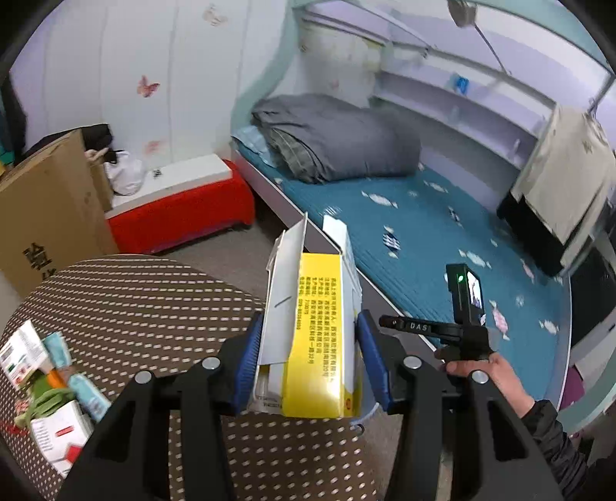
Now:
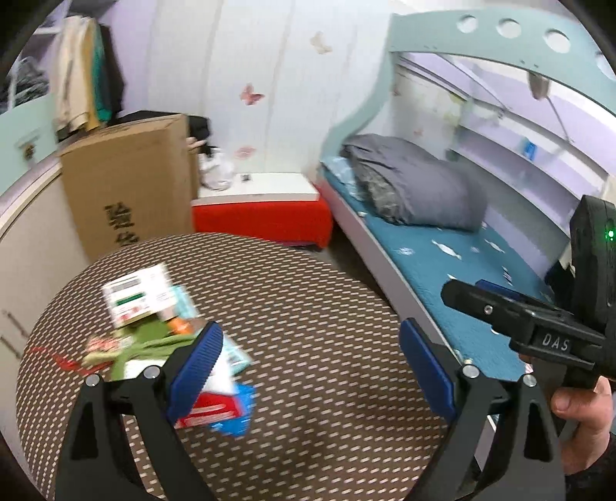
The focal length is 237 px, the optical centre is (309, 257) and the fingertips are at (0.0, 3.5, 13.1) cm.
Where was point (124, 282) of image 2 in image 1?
[7, 349]
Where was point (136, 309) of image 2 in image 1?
[23, 370]
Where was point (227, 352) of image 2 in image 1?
[91, 401]
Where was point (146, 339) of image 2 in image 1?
[36, 397]
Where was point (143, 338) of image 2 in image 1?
[36, 396]
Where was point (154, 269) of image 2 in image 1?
[25, 327]
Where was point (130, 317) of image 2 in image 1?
[22, 378]
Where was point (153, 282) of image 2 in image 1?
[25, 342]
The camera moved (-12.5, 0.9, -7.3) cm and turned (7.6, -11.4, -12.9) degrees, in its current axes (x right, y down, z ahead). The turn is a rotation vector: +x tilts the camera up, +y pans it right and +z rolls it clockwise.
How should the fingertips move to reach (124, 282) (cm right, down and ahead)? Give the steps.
Match in image 1: (7, 349)
Lens distortion: too large to triangulate
Depth by eye ≈ 18.9 cm
Right of the camera ≈ -19.1 cm
Down from the camera ≈ 2.6 cm
Offset = (right, down, depth) − fingertips = (-19.1, 2.6, 18.9) − (0.0, 3.5, 13.1) = (-19.1, -0.9, 5.8) cm
Between the fingers? no
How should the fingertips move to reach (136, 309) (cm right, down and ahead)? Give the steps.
Match in image 1: (23, 370)
Lens distortion: too large to triangulate
Depth by eye ≈ 19.3 cm
Right of the camera ≈ -17.9 cm
Down from the camera ≈ 5.3 cm
Offset = (right, down, depth) − fingertips = (-17.9, 5.3, 19.3) − (0.0, 3.5, 13.1) = (-17.9, 1.8, 6.2) cm
Between the fingers? no
